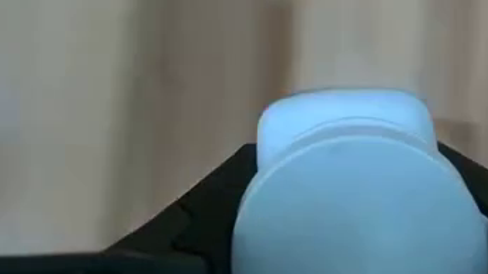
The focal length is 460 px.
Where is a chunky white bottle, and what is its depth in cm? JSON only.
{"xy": [365, 237], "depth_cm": 6.5}
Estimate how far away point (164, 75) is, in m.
0.392
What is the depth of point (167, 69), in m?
0.391
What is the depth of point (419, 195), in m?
0.066
